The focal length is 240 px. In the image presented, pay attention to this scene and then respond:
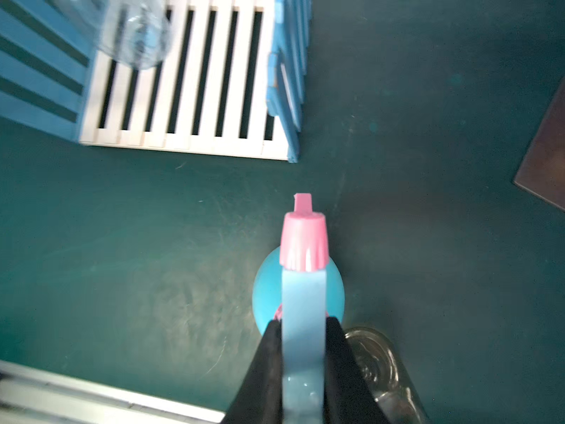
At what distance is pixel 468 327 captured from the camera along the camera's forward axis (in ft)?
0.843

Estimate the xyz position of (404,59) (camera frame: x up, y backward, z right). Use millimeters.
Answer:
(185, -294, 160)

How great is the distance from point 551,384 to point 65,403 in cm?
54.3

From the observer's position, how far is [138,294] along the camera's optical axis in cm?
30.5

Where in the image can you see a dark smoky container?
(379,364)

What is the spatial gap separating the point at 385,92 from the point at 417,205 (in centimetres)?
14.0

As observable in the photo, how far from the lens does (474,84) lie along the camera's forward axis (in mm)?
281

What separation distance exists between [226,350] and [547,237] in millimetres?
388

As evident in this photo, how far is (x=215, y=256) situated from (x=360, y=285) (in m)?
0.177

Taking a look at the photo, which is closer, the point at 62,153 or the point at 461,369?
the point at 461,369

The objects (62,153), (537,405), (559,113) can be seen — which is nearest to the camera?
(537,405)

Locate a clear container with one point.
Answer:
(133, 36)

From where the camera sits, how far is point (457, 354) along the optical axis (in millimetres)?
256

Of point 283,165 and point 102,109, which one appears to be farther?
point 102,109

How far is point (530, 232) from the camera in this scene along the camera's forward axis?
0.844 ft

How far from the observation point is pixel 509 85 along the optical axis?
276 mm

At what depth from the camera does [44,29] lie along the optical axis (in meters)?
0.278

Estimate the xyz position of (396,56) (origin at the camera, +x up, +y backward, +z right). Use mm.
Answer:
(191, -296, 150)

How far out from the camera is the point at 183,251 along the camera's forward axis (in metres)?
0.304
